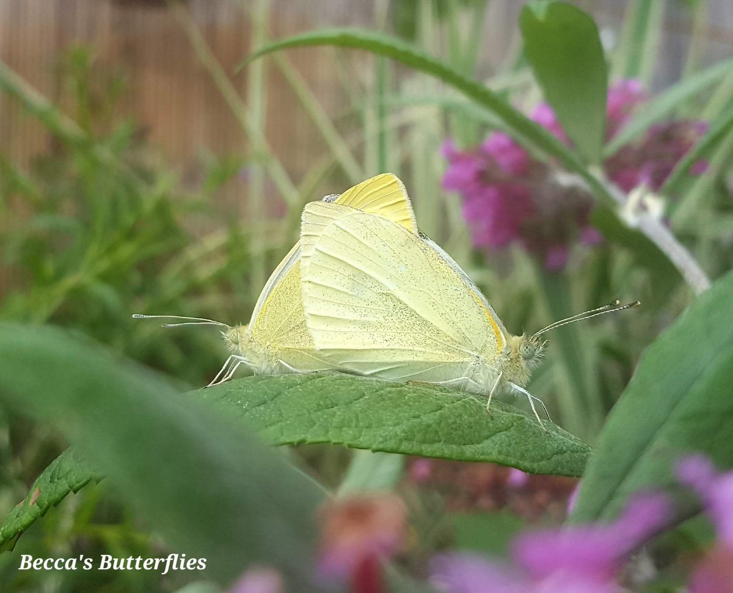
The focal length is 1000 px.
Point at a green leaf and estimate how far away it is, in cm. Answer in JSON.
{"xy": [374, 427], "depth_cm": 8.6}
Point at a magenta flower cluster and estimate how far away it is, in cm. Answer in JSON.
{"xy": [549, 194], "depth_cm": 17.0}
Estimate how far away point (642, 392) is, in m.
0.08
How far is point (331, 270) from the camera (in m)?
0.14
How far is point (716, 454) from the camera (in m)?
0.08
